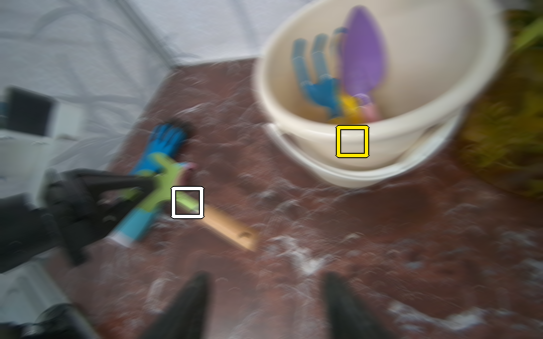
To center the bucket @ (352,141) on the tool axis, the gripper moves 0.070 meters to the right and 0.038 meters up.
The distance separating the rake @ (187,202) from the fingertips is 0.192 meters.
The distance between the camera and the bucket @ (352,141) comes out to 0.155 meters.
